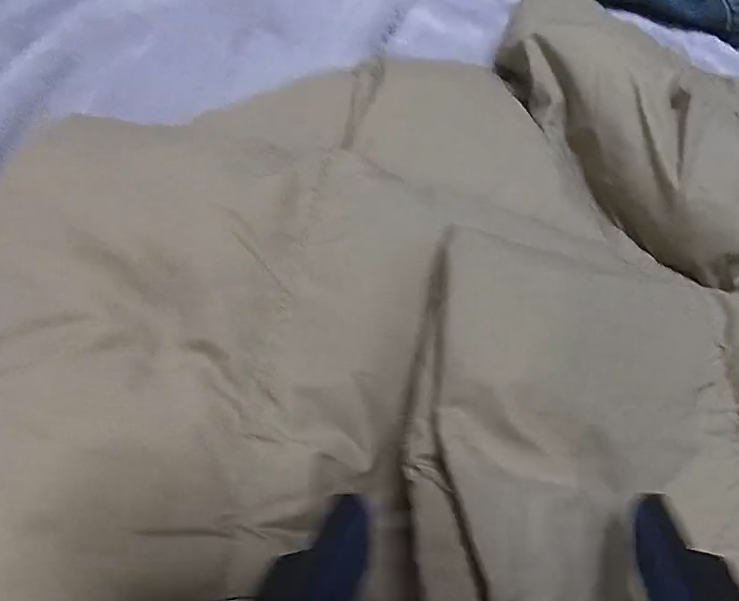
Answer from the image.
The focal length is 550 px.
Which sits closer to the camera, point column 592, row 23 or point column 591, row 409, in this frame?

point column 591, row 409

Is point column 418, row 303 more than 22 cm from where the picture was taken?

no

What is the depth value of point column 53, row 266?

13.4 cm

I'd like to know which is nearer the camera: point column 163, row 55 or point column 376, row 439.

point column 376, row 439

What's the depth to point column 247, row 228?

14.2 cm

Now find how far point column 418, row 303 is from point column 163, row 55.

16.9 cm

